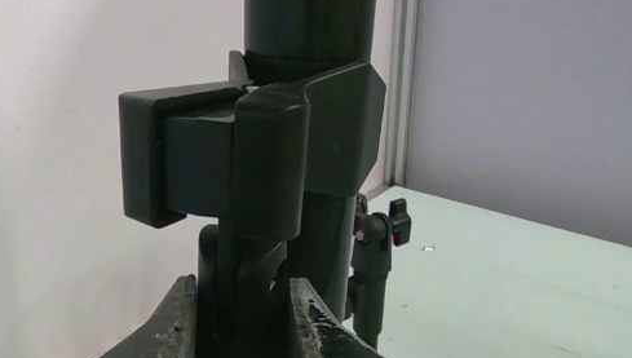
Is the point at (516,275) set back farther from the camera than the point at (102,242)? Answer yes or no. -> Yes.
What's the depth of the point at (571,80) in this frame? [cm] -> 74.8
I need to know which is nearer the camera, the point at (539,310) or the point at (352,113). -> point at (352,113)
